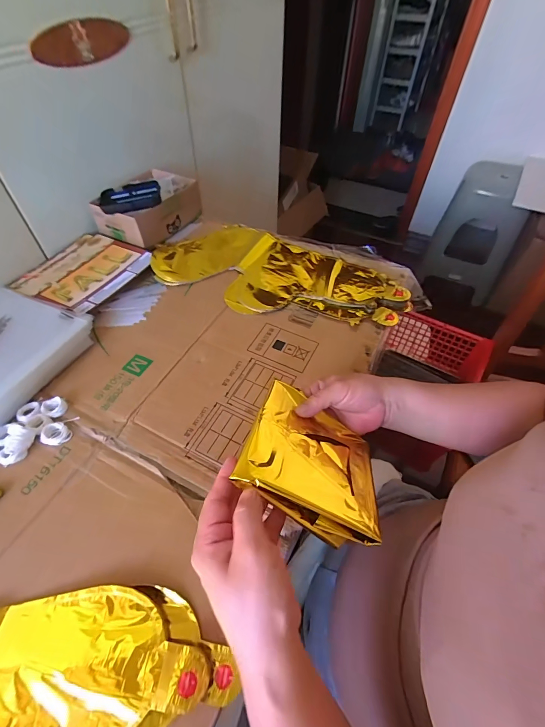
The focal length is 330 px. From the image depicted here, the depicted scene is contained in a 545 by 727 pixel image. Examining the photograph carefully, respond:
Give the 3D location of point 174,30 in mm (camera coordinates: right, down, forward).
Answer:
(-197, -654, 686)

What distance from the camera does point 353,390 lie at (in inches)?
14.35

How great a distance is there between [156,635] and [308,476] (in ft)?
0.622

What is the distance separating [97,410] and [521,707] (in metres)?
0.448

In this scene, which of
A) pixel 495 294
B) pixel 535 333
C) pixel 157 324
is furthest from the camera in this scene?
pixel 495 294

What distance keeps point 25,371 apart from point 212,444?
284 millimetres

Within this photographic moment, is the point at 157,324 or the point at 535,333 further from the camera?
the point at 535,333

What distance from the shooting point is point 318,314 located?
547 mm

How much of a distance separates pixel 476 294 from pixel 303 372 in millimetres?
1835

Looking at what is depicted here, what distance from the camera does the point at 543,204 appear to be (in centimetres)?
162.6

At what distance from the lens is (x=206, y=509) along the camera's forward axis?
0.806 feet

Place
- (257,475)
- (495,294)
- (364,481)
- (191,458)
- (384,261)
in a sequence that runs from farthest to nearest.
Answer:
(495,294) → (384,261) → (191,458) → (364,481) → (257,475)

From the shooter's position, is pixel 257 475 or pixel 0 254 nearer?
pixel 257 475

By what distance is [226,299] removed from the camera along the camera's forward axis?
55.7 cm

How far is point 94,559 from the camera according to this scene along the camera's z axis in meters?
0.309

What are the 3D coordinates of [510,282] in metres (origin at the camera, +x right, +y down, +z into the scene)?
(1.265, -0.420, 1.852)

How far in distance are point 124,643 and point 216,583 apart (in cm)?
14.1

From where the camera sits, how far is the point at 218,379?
17.94 inches

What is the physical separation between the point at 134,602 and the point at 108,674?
0.166 feet

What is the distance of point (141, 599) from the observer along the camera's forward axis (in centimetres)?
28.2

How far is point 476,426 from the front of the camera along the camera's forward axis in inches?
14.73

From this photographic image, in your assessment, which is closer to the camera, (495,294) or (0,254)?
(0,254)

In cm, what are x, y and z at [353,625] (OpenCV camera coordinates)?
(8.3, 27.5, 33.1)
